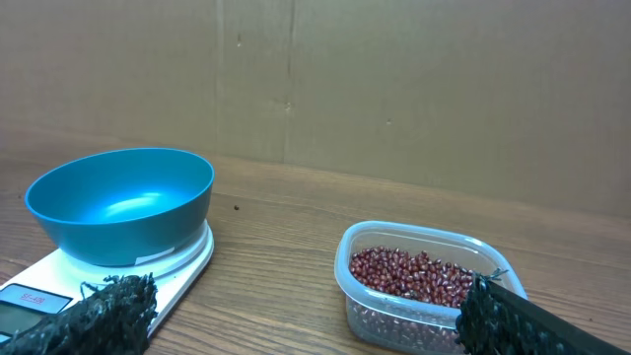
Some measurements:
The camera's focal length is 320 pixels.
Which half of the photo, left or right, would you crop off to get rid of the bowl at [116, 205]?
left
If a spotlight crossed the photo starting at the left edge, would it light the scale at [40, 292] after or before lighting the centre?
before
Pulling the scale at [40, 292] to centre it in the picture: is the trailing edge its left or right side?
left
